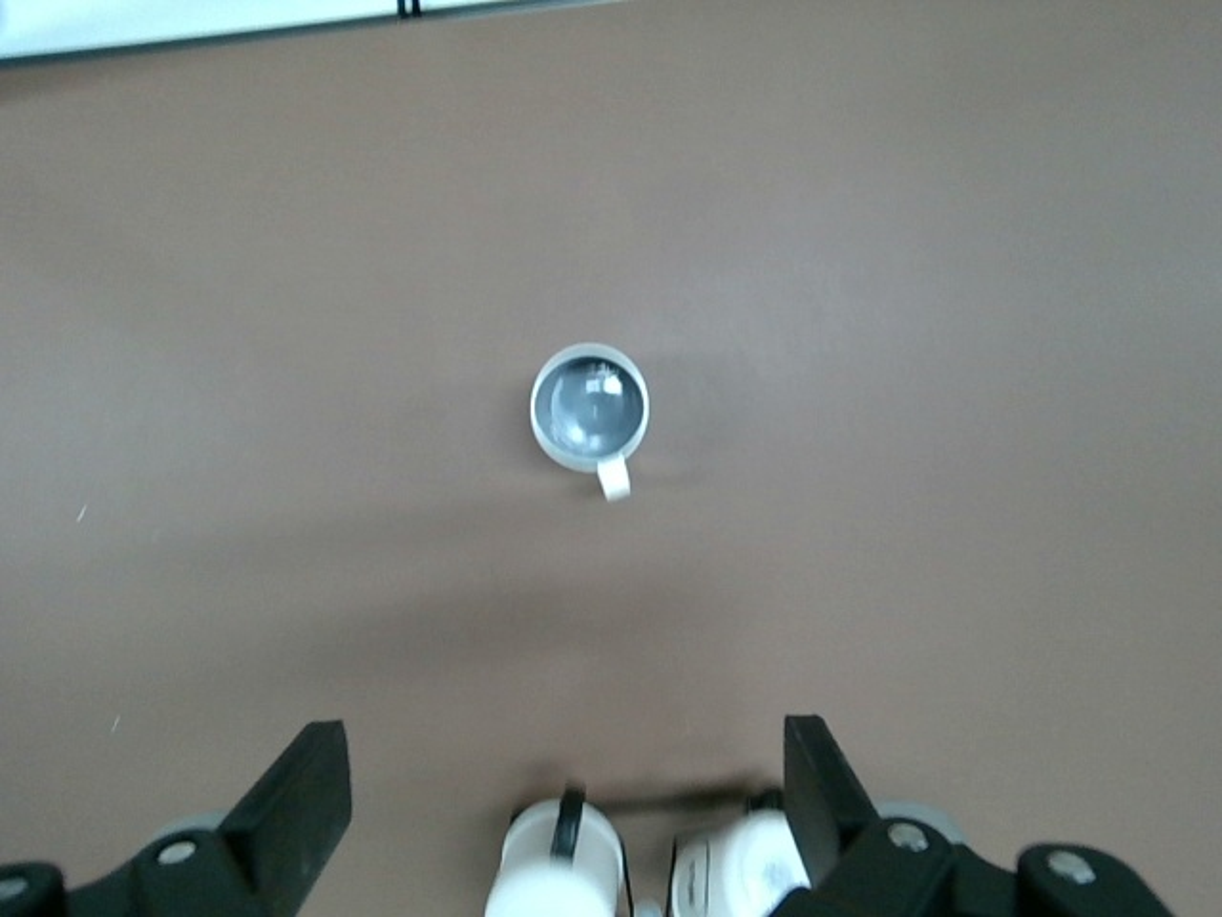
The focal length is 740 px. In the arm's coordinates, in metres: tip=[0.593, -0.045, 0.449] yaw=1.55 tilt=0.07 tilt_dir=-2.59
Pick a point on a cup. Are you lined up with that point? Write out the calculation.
Cup: at (592, 409)
Where the gripper would land: (619, 503)
Error right in the picture ≈ -0.019 m
Error up in the picture ≈ 0.078 m
Picture right, in the arm's axes = (cos(yaw), sin(yaw)) = (cos(1.55), sin(1.55)) = (0.021, 1.000)
Picture up, in the arm's axes = (-sin(yaw), cos(yaw)) = (-1.000, 0.021)
Move = error right × picture right + error up × picture up = -0.019 × (0.021, 1.000) + 0.078 × (-1.000, 0.021) = (-0.078, -0.017) m
Target = tip + move = (0.593, -0.045) + (-0.078, -0.017) = (0.515, -0.062) m
Length of the move = √((-0.078)² + (-0.017)²) = 0.080 m
Lined up (within 0.02 m)? 0.080 ≥ 0.02, so no
